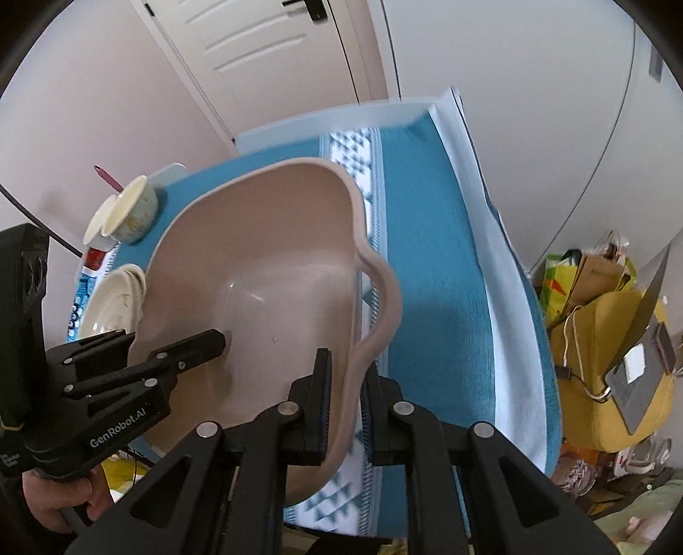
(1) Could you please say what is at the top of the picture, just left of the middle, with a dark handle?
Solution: A white door
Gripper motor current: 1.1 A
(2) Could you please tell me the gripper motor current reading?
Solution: It is 1.1 A.
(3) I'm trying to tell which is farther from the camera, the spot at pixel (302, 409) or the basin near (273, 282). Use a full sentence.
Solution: For the spot at pixel (302, 409) versus the basin near (273, 282), the deeper object is the basin near (273, 282).
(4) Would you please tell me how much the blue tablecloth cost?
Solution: I'm sorry, but I can't tell the tablecloth's price from a photo.
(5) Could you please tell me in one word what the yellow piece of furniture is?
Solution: Chair
